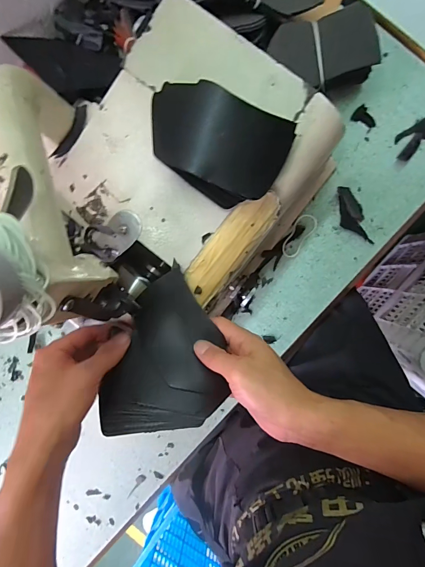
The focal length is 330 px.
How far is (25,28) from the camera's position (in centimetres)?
44.3

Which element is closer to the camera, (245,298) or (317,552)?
(317,552)

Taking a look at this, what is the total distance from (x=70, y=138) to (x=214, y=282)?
21.5cm

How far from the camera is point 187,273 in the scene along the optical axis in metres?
0.35

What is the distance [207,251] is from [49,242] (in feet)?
0.50

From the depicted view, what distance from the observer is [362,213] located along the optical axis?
1.515 ft

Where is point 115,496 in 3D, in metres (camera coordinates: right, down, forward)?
(-0.156, 0.342, 0.506)

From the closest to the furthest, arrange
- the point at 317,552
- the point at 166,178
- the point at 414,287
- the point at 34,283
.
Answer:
the point at 34,283
the point at 317,552
the point at 166,178
the point at 414,287

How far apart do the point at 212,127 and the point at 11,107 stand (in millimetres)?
162

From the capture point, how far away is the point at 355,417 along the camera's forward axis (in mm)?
270

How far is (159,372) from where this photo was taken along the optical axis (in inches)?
12.90

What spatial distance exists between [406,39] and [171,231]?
0.41 m

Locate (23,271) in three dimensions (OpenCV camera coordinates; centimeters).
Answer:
(-10.7, -0.6, 18.4)

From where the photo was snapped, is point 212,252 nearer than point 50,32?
Yes

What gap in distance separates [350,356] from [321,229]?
0.595 ft

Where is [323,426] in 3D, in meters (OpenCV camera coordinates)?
(0.092, 0.120, 0.268)

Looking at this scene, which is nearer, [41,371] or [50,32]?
[41,371]

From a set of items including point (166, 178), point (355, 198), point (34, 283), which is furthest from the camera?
point (355, 198)

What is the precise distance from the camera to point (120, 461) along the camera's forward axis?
50.6 cm

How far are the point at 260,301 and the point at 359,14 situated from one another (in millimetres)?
361

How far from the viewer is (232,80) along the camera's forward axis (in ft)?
1.11

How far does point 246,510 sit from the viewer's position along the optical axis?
35.9 cm

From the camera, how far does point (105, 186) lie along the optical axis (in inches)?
14.00
